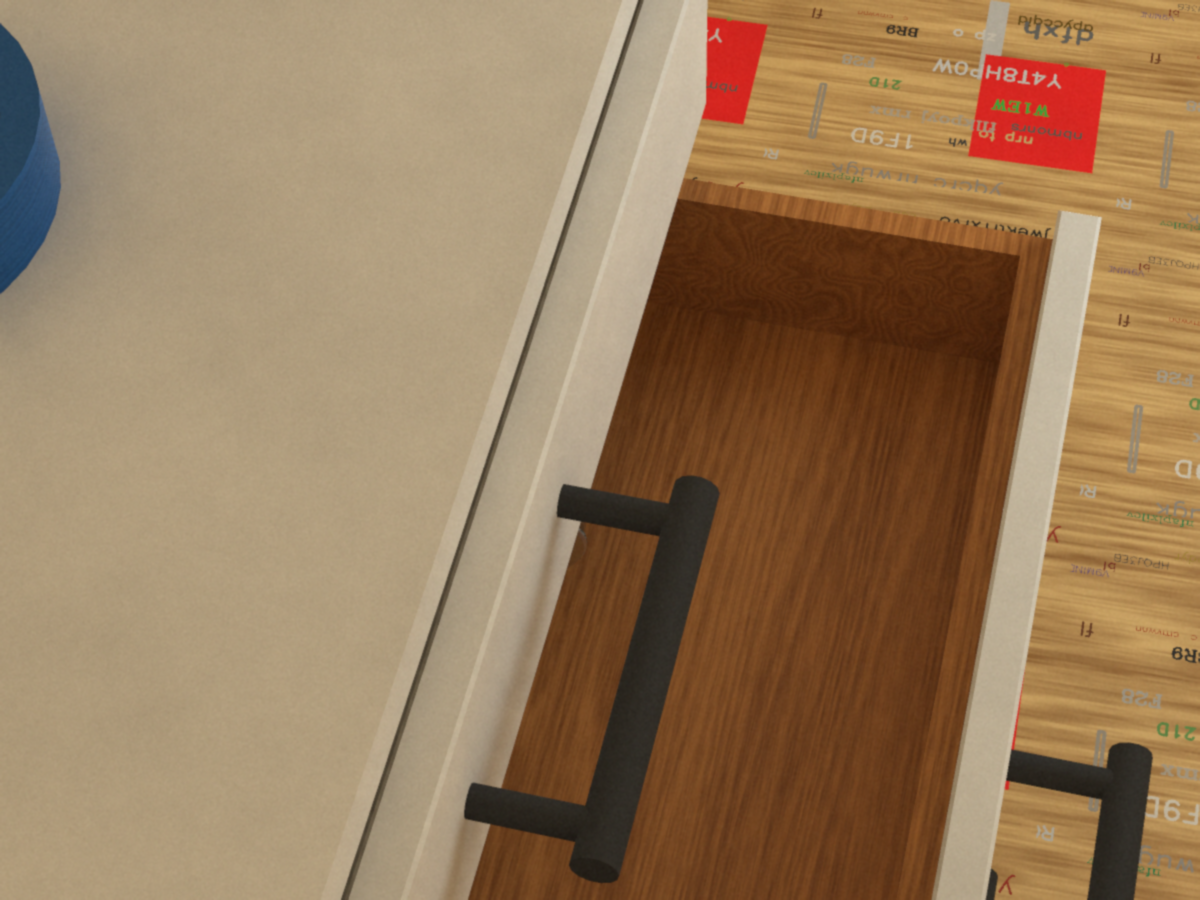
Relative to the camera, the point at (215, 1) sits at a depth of 62 cm.
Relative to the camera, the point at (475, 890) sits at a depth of 66 cm.
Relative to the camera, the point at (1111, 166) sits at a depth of 114 cm.
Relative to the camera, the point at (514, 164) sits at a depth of 59 cm.
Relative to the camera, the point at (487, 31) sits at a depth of 62 cm.
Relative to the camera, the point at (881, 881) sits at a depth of 65 cm.
